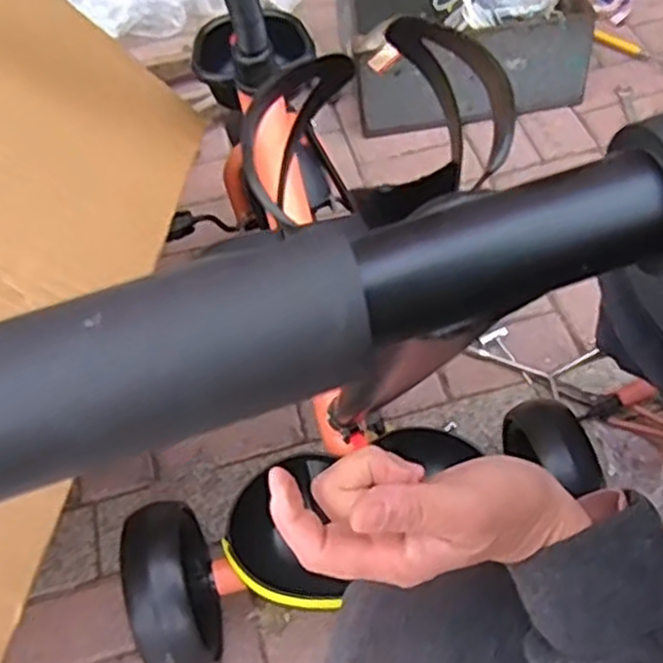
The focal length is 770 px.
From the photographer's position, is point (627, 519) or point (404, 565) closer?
point (404, 565)

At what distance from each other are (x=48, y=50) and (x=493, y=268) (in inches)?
28.14

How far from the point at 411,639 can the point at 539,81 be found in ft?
3.55

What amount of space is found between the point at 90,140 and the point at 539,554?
0.59 m

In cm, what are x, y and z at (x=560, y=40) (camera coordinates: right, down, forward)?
(36.8, -46.6, 122.6)

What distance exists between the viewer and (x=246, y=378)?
11.6cm

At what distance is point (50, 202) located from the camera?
0.71 m

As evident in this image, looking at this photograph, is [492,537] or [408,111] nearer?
[492,537]

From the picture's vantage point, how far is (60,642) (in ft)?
3.00

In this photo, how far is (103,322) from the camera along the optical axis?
0.12 meters

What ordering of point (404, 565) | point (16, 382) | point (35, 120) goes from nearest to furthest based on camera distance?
point (16, 382)
point (404, 565)
point (35, 120)

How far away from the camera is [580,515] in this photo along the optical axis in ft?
1.15

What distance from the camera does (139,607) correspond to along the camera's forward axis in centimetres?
73.4

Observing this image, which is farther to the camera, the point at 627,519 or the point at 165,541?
the point at 165,541

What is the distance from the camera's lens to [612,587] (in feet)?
1.11

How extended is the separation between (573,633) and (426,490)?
10.4 cm

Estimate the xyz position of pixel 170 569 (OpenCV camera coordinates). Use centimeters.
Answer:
(-15.7, 23.4, 75.5)

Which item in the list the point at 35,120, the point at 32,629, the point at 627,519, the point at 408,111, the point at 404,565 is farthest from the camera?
the point at 408,111

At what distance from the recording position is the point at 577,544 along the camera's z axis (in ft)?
1.13

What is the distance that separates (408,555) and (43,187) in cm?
53.4

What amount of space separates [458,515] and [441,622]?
11.3 centimetres

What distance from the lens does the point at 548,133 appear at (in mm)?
1308

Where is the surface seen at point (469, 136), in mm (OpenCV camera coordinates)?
(242, -338, 1332)
